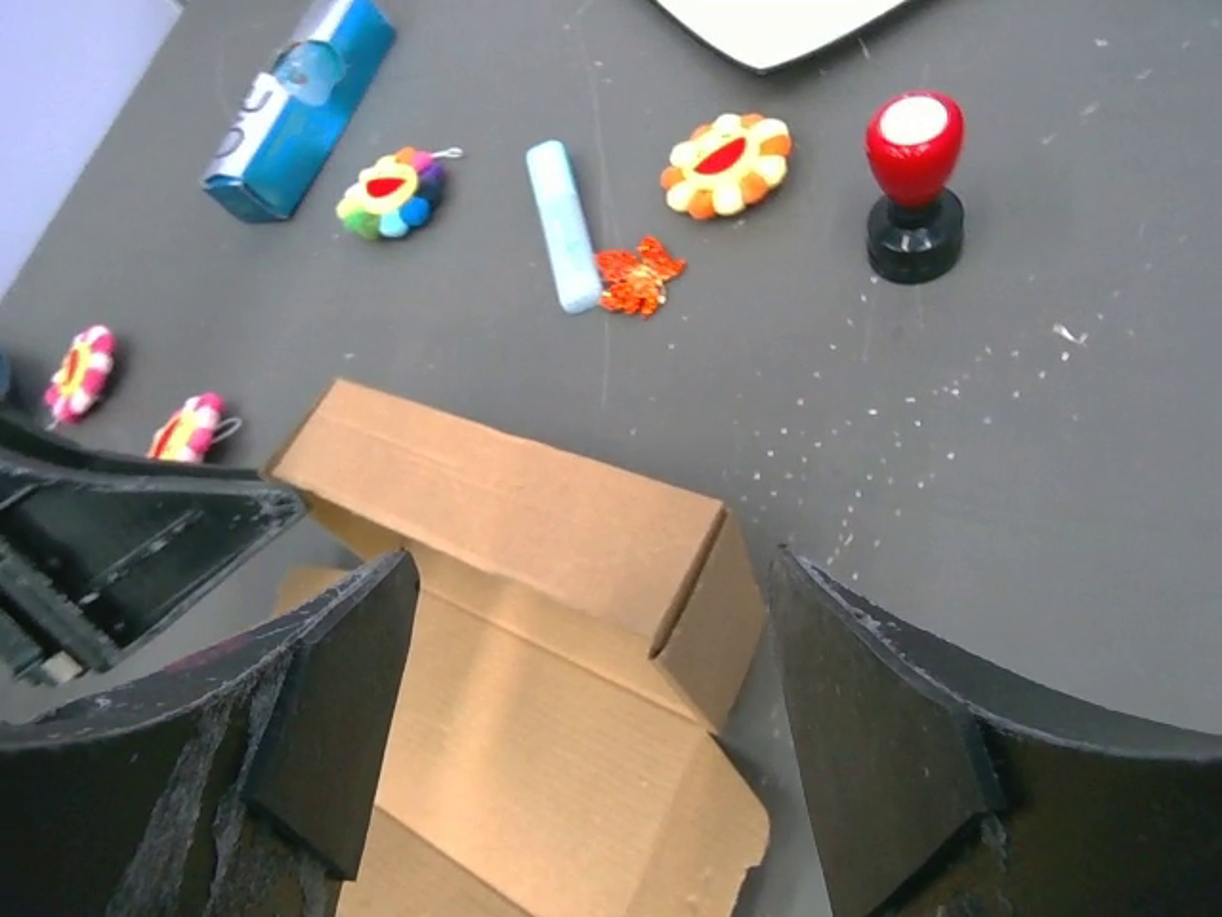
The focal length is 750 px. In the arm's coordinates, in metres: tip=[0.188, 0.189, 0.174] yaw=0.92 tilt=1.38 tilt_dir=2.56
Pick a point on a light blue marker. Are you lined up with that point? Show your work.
Light blue marker: pixel (569, 253)
Going straight down, the gripper lands at: (750, 710)
Gap right in the image ≈ -0.070 m
Gap up in the image ≈ 0.233 m
Image right, in the arm's axes = (cos(yaw), sin(yaw)) = (cos(0.92), sin(0.92)) = (0.606, 0.796)
Image up, in the arm's axes = (-sin(yaw), cos(yaw)) = (-0.796, 0.606)
Move = gap right * image right + gap up * image up = -0.070 * (0.606, 0.796) + 0.233 * (-0.796, 0.606) = (-0.228, 0.085) m
Goal = tip + move = (0.188, 0.189) + (-0.228, 0.085) = (-0.040, 0.274) m
Length of the move = sqrt((-0.228)^2 + 0.085^2) = 0.243 m
Lined up (within 0.02 m)? 0.243 >= 0.02, so no
